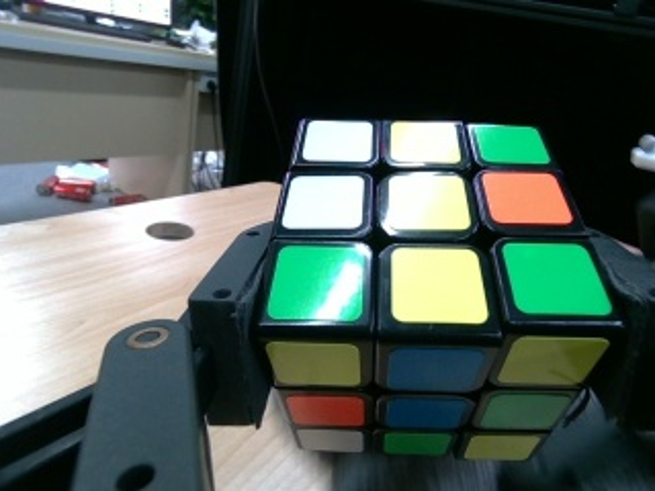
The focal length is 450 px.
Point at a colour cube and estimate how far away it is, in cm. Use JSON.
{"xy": [441, 328], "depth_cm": 7.5}
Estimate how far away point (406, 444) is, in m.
0.107
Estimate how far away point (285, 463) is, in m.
0.254
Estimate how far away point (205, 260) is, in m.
0.446
